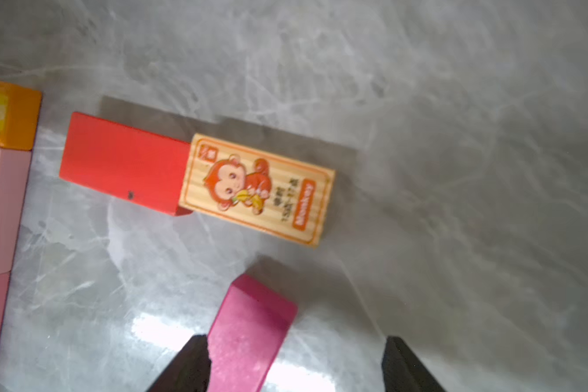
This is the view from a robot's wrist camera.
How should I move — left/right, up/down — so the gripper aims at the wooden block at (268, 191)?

I'd say 0.5 inches left and 1.3 inches up.

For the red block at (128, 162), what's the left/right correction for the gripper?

About 2.9 inches left, I think.

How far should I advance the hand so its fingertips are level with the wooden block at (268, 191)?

Roughly 1.6 inches ahead of the tips.

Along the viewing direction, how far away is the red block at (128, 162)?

Estimated at 5.0 inches.

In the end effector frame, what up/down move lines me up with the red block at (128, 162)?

That's 1.5 inches up, gripper frame.

